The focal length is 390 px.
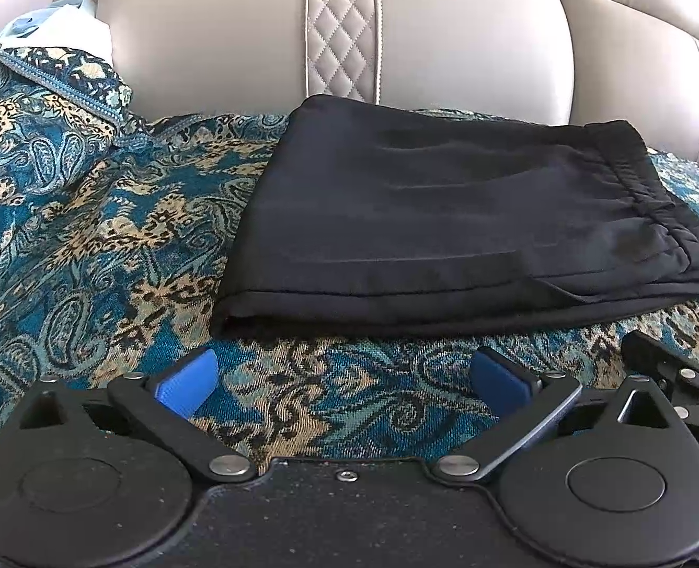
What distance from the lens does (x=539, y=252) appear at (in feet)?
0.558

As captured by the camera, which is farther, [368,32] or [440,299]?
[368,32]

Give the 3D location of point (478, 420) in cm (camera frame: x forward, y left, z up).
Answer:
(14.5, -5.1, -5.5)

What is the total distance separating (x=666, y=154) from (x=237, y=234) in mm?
650

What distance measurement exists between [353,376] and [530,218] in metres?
0.133

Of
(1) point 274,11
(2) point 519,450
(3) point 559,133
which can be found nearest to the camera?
(2) point 519,450

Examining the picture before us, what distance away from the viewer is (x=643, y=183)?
23.0cm

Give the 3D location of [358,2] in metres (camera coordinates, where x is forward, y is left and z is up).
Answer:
(0.373, -0.011, 0.329)

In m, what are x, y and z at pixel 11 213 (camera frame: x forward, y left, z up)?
(0.244, 0.298, 0.055)

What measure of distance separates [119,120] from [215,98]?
0.122 meters

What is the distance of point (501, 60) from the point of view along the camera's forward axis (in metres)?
0.414

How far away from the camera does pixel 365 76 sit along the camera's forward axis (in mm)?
413

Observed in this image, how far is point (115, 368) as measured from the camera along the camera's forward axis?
0.156 meters

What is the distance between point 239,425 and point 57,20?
523 millimetres

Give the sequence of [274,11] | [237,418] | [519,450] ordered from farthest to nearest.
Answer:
[274,11] → [237,418] → [519,450]

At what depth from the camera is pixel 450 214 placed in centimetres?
21.1

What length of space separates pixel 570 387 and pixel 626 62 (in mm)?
612

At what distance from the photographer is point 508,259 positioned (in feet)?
0.547

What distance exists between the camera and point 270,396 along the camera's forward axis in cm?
15.3

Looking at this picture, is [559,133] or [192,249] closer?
[192,249]

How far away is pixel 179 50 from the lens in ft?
1.280

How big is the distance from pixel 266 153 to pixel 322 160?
107 mm

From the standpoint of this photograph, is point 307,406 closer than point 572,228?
Yes
